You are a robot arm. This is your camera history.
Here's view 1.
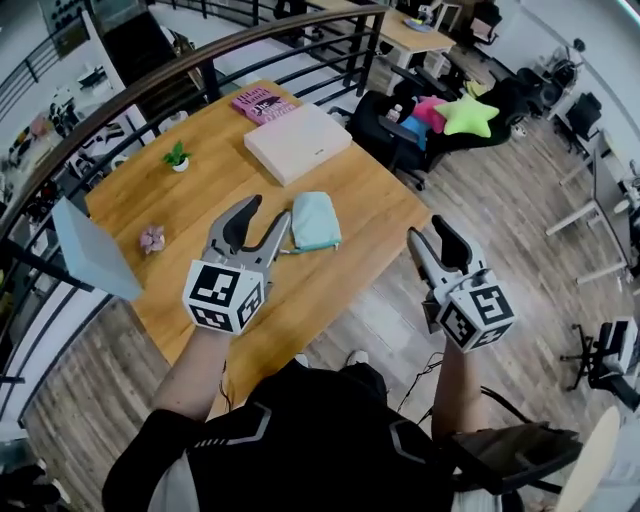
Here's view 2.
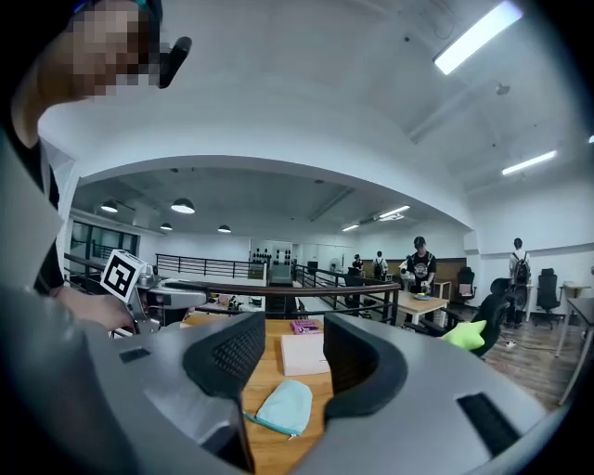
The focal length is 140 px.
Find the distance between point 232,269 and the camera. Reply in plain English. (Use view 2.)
The distance from the camera to point 232,269 is 19.2 ft.
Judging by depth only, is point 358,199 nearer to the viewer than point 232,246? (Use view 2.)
Yes.
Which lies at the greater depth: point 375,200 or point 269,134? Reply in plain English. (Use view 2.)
Between point 375,200 and point 269,134, the more distant from the lens is point 375,200.
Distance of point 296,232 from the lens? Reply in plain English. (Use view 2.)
Point 296,232 has a depth from the camera of 20.3 ft.
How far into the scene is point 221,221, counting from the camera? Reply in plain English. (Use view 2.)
Point 221,221 appears at a camera distance of 18.3 ft.
